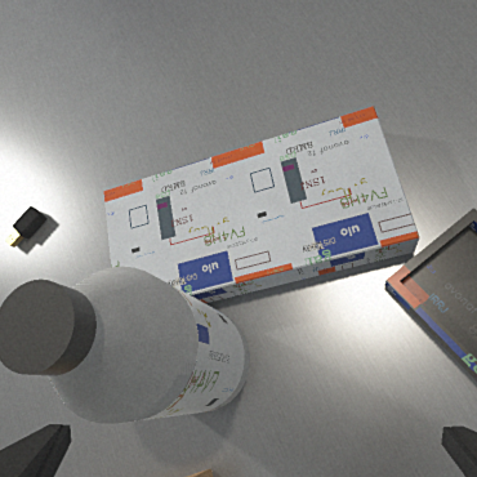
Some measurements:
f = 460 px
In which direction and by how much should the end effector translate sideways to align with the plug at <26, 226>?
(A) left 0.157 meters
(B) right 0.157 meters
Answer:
(A) left 0.157 meters
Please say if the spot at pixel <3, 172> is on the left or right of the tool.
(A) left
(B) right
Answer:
(A) left
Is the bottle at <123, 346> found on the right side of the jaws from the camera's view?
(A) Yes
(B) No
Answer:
(B) No
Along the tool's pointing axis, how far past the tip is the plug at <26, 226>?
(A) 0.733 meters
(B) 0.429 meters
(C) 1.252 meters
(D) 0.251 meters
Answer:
(D) 0.251 meters
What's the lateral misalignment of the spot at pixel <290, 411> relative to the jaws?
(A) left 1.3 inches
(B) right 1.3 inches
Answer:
(B) right 1.3 inches
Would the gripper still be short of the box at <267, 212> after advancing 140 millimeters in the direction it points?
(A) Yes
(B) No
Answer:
(A) Yes
